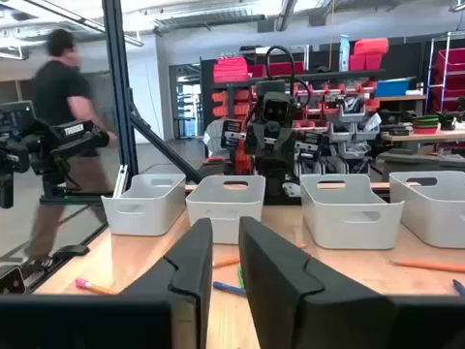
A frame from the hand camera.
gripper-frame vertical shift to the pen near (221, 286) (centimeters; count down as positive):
24
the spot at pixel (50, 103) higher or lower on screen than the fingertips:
higher
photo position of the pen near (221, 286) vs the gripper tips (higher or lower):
lower
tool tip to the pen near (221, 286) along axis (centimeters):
26
